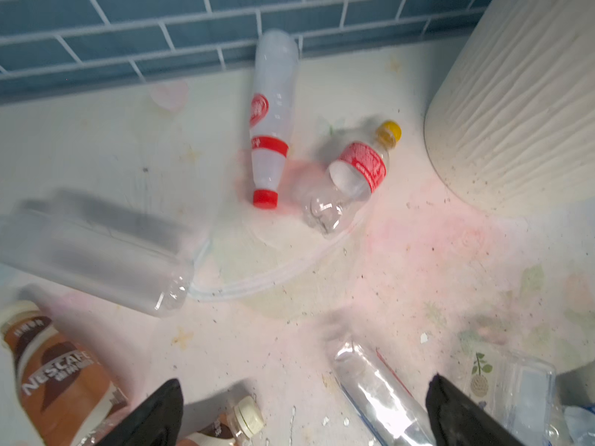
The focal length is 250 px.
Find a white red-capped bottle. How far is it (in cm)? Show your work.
Position in the image: (277, 50)
Endpoints: (263, 208), (279, 30)
Apparent size = √((279 − 263)² + (208 − 30)²) = 179 px
Physical size ≈ 22.5 cm
Depth = focal length × physical size ÷ apparent size = 250 × 22.5 ÷ 179 = 31.4 cm
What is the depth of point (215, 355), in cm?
28.3
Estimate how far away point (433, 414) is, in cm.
9.2
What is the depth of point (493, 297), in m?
0.32
